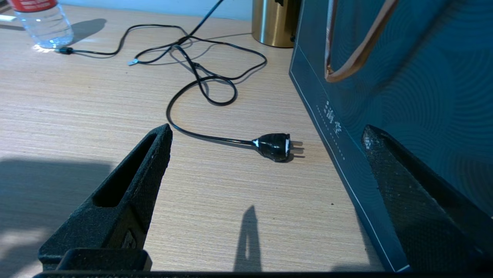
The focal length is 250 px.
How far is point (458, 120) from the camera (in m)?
0.144
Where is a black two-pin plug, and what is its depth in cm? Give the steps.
Location: (272, 144)
Endpoints: (255, 147), (290, 147)
Span in the image = 290 - 255 = 35 px
Physical span ≈ 4.1 cm
Distance from the camera = focal length × physical span / span in the image = 250 × 4.1 / 35 = 29.3 cm
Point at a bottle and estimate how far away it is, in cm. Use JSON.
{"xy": [40, 14], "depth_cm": 41.0}
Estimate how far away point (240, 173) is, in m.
0.286
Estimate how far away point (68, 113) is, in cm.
33.8
